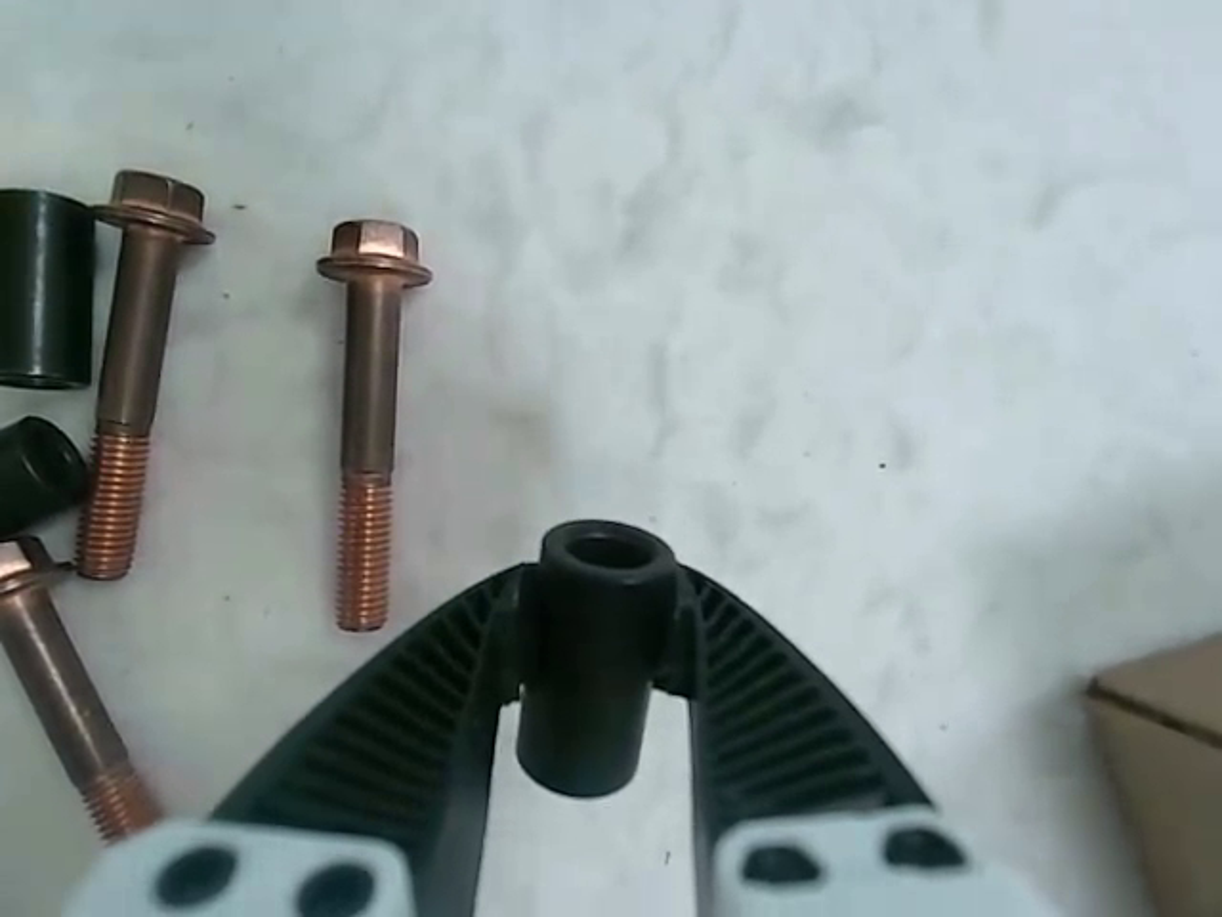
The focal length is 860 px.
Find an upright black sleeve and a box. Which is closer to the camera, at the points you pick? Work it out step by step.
Upright black sleeve: pixel (598, 660), depth ≈ 11.8 cm
Box: pixel (1163, 765), depth ≈ 14.0 cm
Depths: 11.8 < 14.0
Closer to the camera: upright black sleeve
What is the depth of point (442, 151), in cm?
16.5
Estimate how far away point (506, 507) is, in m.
0.162
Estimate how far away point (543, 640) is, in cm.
12.1
